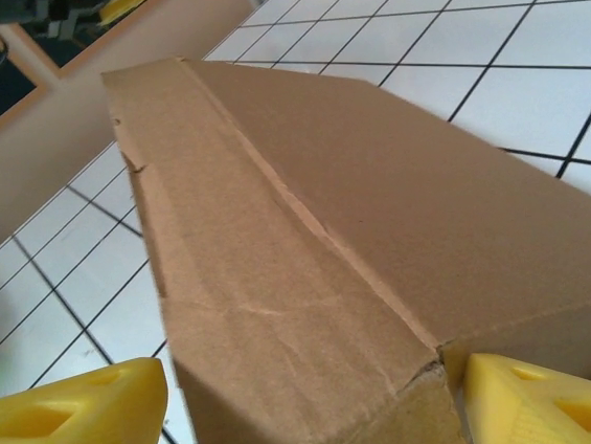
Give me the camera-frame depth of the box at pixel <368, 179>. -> Around 0.150 meters.
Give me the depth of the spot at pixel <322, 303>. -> Around 0.092 meters.
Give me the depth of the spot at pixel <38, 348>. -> Around 0.399 meters.
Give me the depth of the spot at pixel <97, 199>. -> Around 0.548 meters.
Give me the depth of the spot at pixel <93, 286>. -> Around 0.425 meters.
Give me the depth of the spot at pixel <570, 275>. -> Around 0.121 meters.
